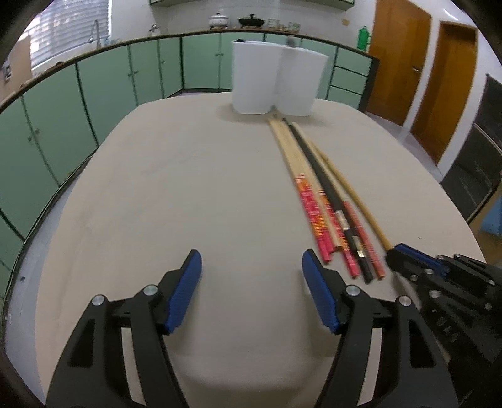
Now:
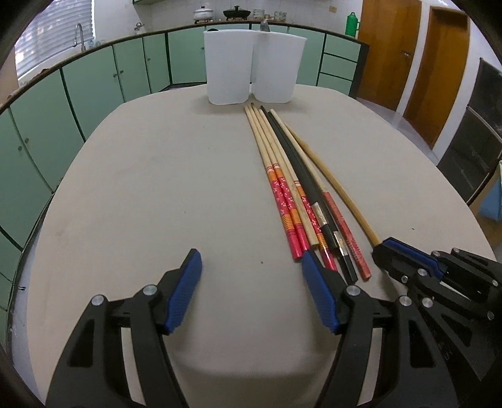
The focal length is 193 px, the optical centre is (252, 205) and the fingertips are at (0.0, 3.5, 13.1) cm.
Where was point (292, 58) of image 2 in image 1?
[314, 73]
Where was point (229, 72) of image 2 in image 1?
[255, 84]
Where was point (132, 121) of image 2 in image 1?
[158, 123]
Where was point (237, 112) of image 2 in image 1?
[260, 122]
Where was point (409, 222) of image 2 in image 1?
[416, 231]
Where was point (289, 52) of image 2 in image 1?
[312, 68]
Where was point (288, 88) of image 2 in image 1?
[308, 102]
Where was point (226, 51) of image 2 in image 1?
[254, 63]
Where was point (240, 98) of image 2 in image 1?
[263, 109]
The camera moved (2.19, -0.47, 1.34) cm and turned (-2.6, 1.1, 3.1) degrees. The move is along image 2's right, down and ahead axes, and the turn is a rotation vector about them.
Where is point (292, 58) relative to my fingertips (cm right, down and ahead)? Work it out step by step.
In image 1: (314, 73)
Lens distortion: too large to triangulate
Depth ≈ 21.0 cm
Right of the camera ≈ 5.7 cm
Down from the camera ≈ -20.9 cm
Offset = (right, down, depth) - fingertips = (5.7, -20.9, 21.0) - (0.0, 3.5, 13.1) = (5.7, -24.4, 7.9) cm
Between the fingers? no
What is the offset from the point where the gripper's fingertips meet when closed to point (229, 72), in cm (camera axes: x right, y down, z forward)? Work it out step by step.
In image 1: (255, 84)
Lens distortion: too large to triangulate
Depth ≈ 21.7 cm
Right of the camera ≈ -3.0 cm
Down from the camera ≈ -18.2 cm
Offset = (right, down, depth) - fingertips = (-3.0, -18.2, 21.7) - (0.0, 3.5, 13.1) = (-3.0, -21.7, 8.6) cm
Between the fingers? no
